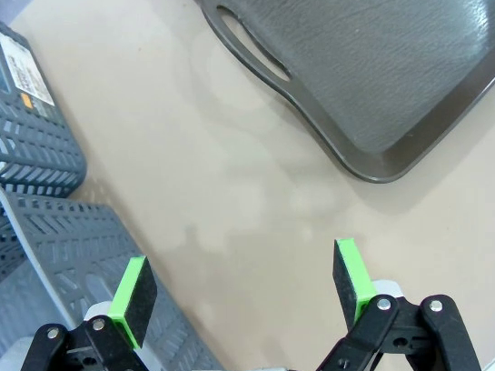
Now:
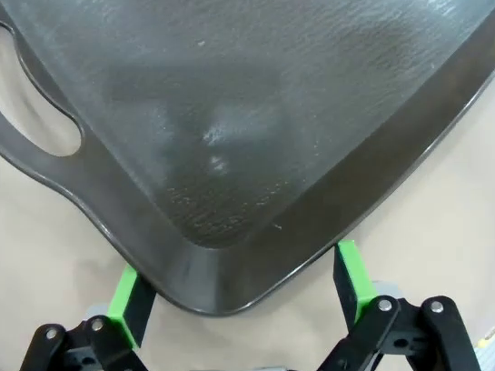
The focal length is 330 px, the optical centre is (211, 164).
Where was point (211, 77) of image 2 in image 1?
[364, 49]
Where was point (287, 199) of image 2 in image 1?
[413, 121]
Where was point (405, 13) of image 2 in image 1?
[465, 16]
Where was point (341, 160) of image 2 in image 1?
[441, 99]
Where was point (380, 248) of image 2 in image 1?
[474, 165]
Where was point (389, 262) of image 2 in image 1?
[482, 177]
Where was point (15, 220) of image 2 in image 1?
[232, 134]
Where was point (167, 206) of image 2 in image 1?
[343, 122]
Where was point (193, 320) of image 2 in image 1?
[356, 211]
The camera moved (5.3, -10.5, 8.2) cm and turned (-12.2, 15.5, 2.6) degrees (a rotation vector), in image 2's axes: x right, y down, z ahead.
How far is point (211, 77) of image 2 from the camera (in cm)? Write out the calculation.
Match in image 1: (364, 49)
Lens distortion: too large to triangulate
Depth ≈ 15.0 cm
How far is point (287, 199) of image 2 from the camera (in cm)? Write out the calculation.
Match in image 1: (413, 121)
Lens distortion: too large to triangulate
Depth ≈ 15.9 cm
